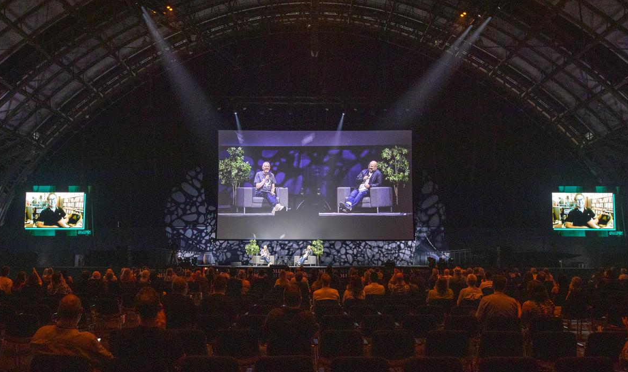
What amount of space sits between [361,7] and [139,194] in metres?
11.3

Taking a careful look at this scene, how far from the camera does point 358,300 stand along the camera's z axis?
8.69m

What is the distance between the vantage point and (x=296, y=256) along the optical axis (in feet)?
73.4

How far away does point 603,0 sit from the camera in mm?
15705

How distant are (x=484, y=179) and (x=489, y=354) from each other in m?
18.9

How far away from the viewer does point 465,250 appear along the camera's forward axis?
2211 cm

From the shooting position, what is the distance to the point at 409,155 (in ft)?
73.4

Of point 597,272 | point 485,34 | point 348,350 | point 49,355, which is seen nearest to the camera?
point 49,355

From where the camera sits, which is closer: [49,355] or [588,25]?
[49,355]

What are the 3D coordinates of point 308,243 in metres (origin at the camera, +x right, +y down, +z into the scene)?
(-0.23, 2.32, 22.94)

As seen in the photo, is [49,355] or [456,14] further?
[456,14]

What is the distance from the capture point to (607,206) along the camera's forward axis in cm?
2202

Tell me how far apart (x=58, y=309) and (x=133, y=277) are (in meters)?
8.68

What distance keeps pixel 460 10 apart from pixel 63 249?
17.2 metres

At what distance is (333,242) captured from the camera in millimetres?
22969

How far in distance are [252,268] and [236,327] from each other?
46.1ft

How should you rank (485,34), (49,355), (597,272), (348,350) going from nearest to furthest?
(49,355), (348,350), (597,272), (485,34)

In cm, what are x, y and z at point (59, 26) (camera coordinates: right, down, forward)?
(-775, -486, 1727)

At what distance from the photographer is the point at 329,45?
2250 cm

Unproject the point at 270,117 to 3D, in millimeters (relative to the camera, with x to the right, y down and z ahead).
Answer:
(-1795, -2817, 23490)

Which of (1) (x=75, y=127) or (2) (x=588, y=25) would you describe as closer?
(2) (x=588, y=25)

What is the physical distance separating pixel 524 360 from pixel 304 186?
18673mm

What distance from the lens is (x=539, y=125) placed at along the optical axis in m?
23.2
